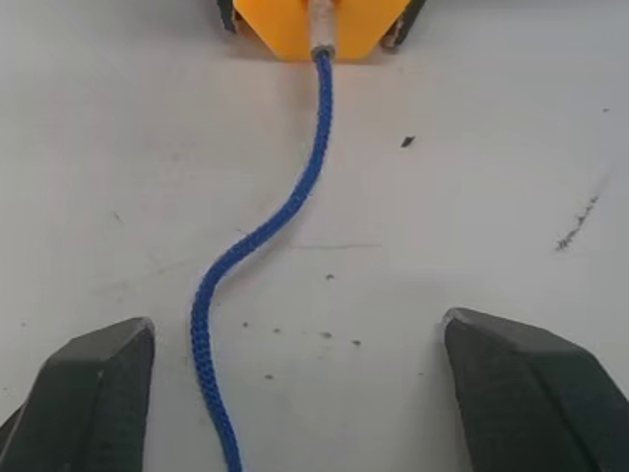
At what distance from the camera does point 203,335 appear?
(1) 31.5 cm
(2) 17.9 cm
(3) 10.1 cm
3
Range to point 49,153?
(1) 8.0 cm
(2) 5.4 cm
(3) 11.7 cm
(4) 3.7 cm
3
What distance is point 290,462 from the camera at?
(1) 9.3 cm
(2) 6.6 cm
1
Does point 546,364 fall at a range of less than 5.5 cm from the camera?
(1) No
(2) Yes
1
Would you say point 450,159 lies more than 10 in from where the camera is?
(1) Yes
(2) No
2
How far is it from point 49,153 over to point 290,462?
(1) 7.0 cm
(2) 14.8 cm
1
